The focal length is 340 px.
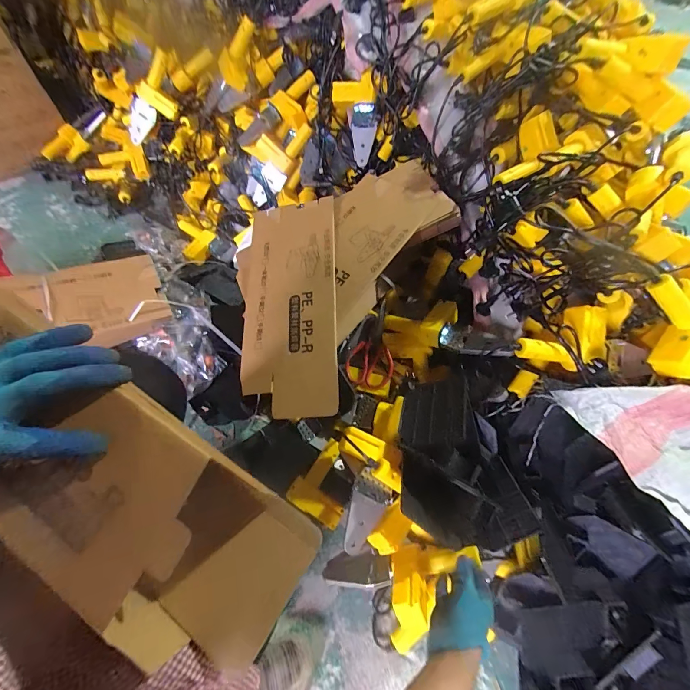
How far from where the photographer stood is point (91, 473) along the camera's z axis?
24.4 centimetres

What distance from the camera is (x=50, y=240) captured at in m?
1.166

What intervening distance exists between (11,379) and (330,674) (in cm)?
65.6

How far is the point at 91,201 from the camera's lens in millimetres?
1275

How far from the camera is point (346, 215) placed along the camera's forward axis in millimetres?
748

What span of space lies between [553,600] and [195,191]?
140.8cm

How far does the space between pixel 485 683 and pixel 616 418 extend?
1.610ft

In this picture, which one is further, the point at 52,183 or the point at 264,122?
the point at 52,183

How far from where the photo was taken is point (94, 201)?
4.174 feet

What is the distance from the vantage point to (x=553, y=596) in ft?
1.781

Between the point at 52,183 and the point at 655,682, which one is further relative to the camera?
the point at 52,183

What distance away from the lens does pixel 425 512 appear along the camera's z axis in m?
0.559

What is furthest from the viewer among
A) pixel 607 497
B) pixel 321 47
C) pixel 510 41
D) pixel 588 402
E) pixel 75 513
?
pixel 321 47

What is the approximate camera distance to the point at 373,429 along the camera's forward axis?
0.685m

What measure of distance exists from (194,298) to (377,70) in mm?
735

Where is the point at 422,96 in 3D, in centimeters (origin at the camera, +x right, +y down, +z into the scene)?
(18.5, -59.6, 81.3)

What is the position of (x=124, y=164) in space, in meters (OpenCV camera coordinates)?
(-0.780, -0.639, 1.197)

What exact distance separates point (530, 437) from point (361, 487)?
31.5 centimetres

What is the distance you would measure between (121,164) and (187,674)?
145.5cm

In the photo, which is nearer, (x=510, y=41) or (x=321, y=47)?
(x=510, y=41)

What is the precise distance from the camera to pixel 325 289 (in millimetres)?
676

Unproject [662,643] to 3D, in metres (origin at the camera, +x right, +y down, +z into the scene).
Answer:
(0.529, 0.499, 0.565)

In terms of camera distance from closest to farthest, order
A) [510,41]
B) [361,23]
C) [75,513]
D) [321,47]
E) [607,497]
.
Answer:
[75,513] → [607,497] → [510,41] → [361,23] → [321,47]
